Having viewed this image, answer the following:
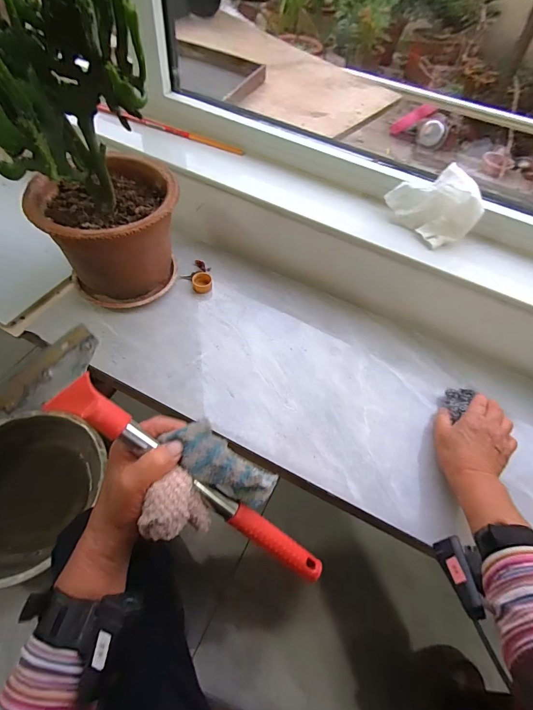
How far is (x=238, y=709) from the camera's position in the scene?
0.663 meters

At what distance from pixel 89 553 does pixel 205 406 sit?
0.748ft

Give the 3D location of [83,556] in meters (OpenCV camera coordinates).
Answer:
(-0.162, 0.178, 0.320)

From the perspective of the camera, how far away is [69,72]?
38.0 centimetres

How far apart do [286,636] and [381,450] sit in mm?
530

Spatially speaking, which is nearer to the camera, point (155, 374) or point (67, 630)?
point (67, 630)

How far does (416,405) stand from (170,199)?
1.530 feet

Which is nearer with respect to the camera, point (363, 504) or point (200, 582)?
point (363, 504)

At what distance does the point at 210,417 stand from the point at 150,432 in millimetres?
160

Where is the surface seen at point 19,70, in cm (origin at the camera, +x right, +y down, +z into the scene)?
(-23.9, -27.5, 34.4)

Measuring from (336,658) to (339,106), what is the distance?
114.1cm

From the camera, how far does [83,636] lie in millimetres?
303

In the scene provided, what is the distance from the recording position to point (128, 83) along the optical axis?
0.303 m

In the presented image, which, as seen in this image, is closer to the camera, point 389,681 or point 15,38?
point 15,38

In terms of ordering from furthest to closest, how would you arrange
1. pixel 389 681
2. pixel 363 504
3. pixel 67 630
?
pixel 389 681, pixel 363 504, pixel 67 630

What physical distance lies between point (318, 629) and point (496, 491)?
577mm

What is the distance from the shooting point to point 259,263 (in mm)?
698

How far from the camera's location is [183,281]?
2.091 ft

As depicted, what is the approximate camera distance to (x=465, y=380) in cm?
57.2

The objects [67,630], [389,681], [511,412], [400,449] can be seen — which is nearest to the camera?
[67,630]

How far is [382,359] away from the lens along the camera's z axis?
0.581 meters

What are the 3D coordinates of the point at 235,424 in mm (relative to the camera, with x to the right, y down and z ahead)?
(-44, 97, 502)

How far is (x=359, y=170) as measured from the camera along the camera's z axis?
59.5cm
